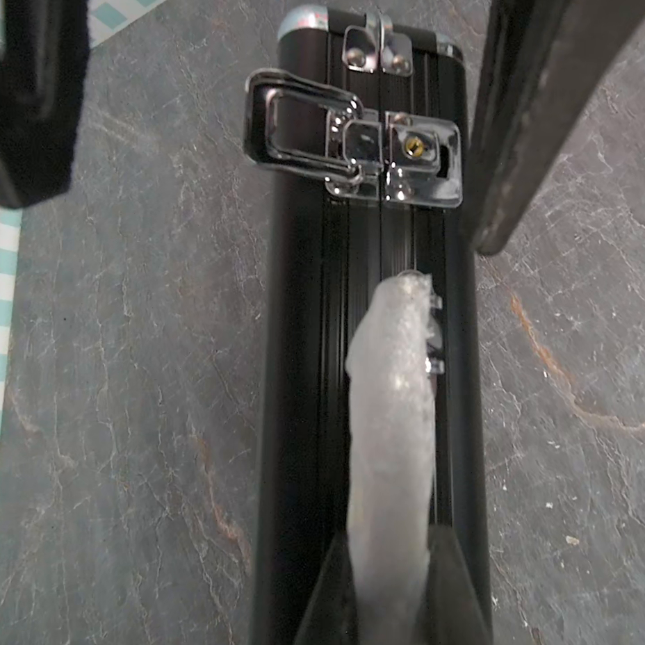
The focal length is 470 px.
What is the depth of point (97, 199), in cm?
49.6
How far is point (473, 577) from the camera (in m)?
0.104
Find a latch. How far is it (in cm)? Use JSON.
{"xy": [351, 162], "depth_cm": 12.9}
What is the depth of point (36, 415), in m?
0.466
